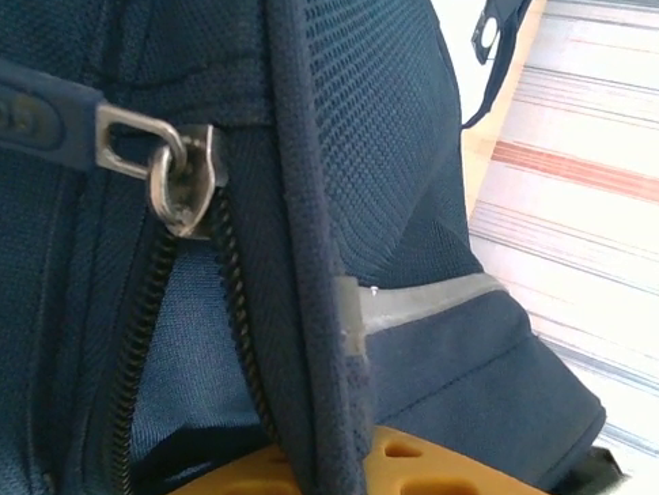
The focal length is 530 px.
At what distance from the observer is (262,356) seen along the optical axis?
6.8 cm

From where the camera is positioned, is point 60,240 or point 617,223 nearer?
point 60,240

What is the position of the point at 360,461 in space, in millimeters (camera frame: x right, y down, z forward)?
(4, 27, 67)

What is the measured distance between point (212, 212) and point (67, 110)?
0.075 ft

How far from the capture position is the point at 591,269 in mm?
665

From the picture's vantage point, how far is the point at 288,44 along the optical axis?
62mm

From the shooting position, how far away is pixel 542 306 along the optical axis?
68.7cm

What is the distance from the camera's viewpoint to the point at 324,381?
64mm

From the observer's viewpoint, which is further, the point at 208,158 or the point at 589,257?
the point at 589,257

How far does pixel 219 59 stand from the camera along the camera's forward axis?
6.6 cm

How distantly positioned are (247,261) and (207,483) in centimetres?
3.1

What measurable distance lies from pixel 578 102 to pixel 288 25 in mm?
725

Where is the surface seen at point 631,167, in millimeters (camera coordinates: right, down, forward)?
(379, -100, 655)

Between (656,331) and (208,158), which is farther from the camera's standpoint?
(656,331)

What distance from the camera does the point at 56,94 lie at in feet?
0.221

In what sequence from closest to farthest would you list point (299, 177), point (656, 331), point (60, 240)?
point (299, 177) → point (60, 240) → point (656, 331)

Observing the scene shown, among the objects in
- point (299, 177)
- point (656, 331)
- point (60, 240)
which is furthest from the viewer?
point (656, 331)

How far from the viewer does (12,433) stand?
92 mm

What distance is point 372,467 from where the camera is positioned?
74 mm

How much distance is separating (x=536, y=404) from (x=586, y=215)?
569 mm

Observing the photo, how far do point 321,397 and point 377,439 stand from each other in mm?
24

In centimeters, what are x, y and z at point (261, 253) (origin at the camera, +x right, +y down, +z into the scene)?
(-0.8, 0.1, 6.6)
